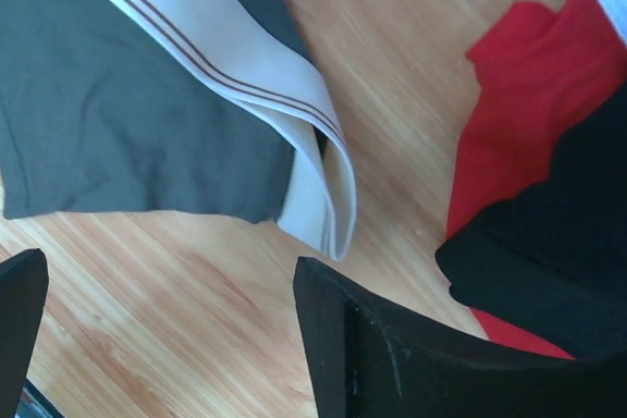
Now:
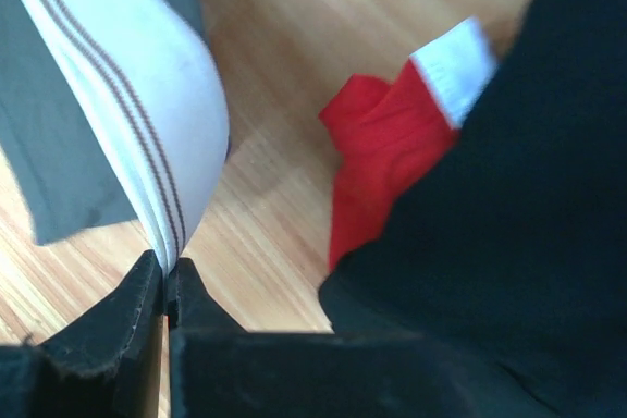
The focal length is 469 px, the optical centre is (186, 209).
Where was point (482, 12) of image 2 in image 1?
out of view
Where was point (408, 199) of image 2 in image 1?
[582, 134]
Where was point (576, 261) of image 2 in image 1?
out of view
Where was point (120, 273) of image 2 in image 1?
[198, 256]
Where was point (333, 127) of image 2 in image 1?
[487, 63]
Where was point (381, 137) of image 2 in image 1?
[550, 68]
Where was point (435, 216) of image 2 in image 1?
[624, 147]
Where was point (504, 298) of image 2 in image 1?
out of view
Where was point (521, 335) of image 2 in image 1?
out of view
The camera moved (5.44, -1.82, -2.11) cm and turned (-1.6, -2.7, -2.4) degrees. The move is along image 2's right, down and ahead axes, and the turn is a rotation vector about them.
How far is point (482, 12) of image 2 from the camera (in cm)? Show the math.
Same point in image 1: out of view, so can't triangulate
Depth ≈ 16.2 cm
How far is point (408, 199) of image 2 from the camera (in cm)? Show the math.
Same point in image 1: (582, 134)
Lens distortion: small
Without the rotation = (582, 134) rotated by (1.6, 2.7, 2.4) degrees = (627, 135)
Shift in x = 627 - 408 = 219 px
Pixels from centre = 627 - 186 = 441 px
Depth = (focal length · move right - pixels from centre · move ahead) / shift = (469 · 5.44 - 441 · (-2.11)) / 219 = (2551.36 - (-930.51)) / 219 = 3481.87 / 219 = 15.9 cm
